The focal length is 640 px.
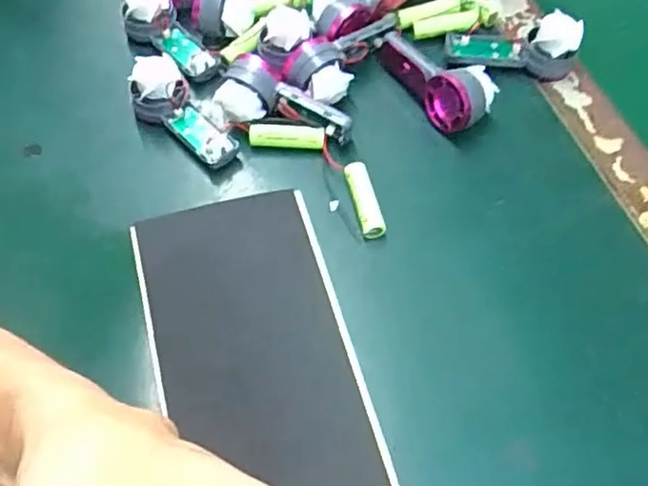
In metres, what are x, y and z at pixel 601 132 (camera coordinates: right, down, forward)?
(0.192, -0.076, 0.441)

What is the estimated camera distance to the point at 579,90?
0.459 metres

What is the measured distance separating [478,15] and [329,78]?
132 millimetres

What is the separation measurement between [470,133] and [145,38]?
0.825 ft

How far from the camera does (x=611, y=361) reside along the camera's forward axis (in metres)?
0.352

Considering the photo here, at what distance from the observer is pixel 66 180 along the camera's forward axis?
1.393 ft

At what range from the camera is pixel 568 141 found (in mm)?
437

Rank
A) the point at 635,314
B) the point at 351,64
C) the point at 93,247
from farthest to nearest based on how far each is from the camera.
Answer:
the point at 351,64
the point at 93,247
the point at 635,314

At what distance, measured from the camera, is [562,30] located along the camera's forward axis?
44.6 cm

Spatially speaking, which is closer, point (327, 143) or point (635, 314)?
point (635, 314)

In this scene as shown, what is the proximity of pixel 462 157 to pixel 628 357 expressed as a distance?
16.1cm

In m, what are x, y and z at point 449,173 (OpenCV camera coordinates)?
(0.083, -0.046, 0.424)

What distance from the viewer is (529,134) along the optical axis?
0.437 m

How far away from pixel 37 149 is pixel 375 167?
0.229m

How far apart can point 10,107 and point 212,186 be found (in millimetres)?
158

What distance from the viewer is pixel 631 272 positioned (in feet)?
1.248

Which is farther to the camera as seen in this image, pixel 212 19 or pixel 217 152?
pixel 212 19

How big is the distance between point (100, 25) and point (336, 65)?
7.83 inches

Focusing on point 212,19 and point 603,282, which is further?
point 212,19

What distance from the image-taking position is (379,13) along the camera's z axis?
1.525 feet

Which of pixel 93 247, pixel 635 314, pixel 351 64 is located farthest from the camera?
pixel 351 64

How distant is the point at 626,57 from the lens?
50.8 cm

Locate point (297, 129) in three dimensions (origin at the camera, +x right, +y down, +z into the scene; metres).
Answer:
(-0.017, -0.076, 0.425)
